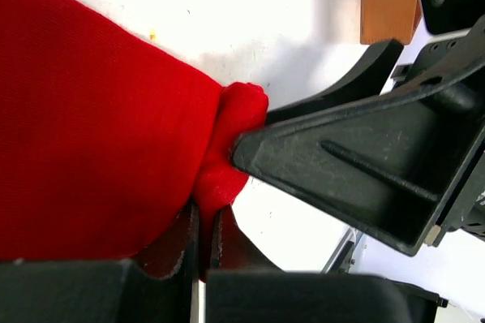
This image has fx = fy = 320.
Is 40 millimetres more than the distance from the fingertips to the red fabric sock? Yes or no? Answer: No.
